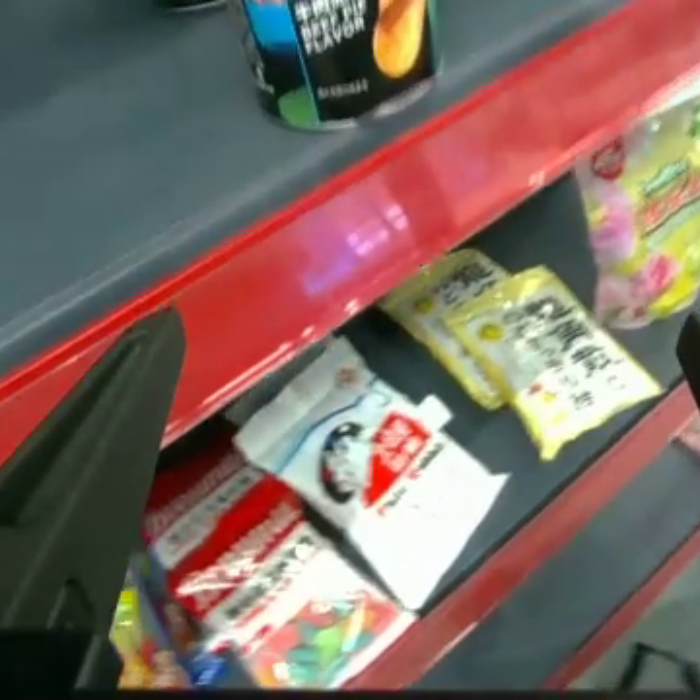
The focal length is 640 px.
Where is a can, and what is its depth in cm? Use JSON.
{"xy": [343, 57], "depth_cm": 18.6}
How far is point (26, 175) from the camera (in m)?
0.221
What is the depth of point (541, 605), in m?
0.894
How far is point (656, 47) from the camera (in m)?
0.237
